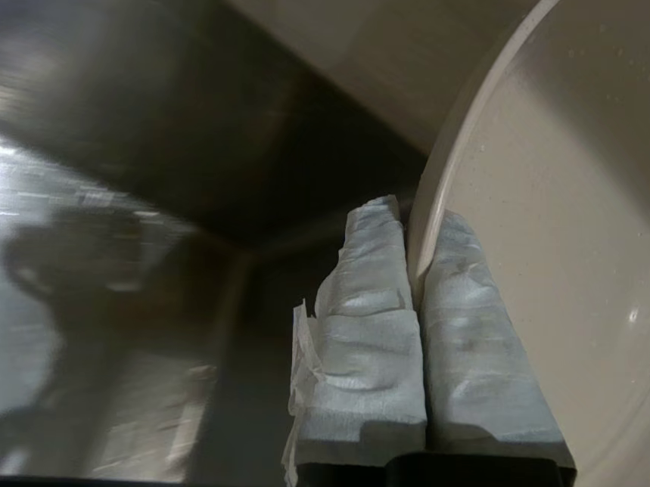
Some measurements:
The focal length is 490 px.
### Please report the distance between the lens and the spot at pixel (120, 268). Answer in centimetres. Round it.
The camera is 32 centimetres from the spot at pixel (120, 268).

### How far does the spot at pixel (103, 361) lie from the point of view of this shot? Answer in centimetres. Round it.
Around 30 centimetres.

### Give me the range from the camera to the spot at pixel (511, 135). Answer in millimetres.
About 146 millimetres from the camera.

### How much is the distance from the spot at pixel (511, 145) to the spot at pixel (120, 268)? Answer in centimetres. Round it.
About 26 centimetres, straight-line.

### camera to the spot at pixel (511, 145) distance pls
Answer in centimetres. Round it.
Roughly 15 centimetres.

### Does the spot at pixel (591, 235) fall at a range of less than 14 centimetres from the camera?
no

